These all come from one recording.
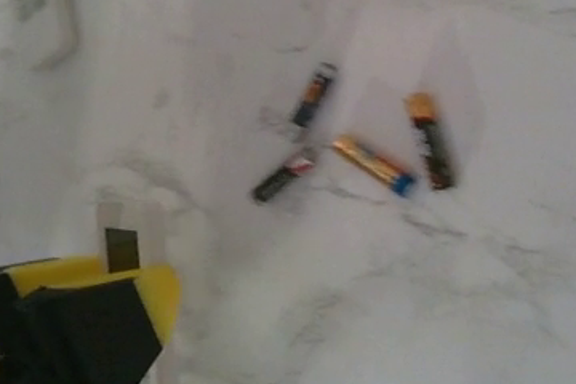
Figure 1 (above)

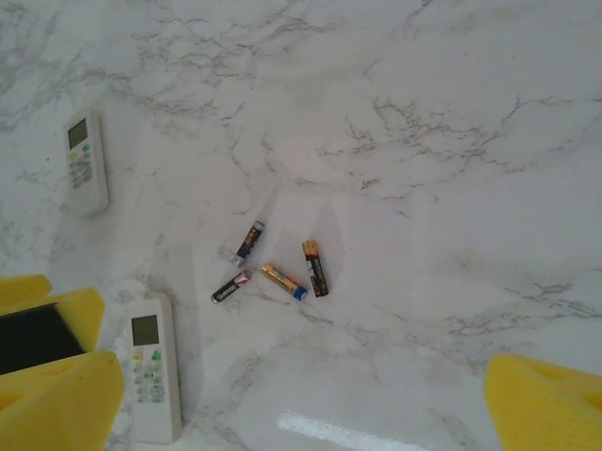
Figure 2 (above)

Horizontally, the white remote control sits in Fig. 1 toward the left.
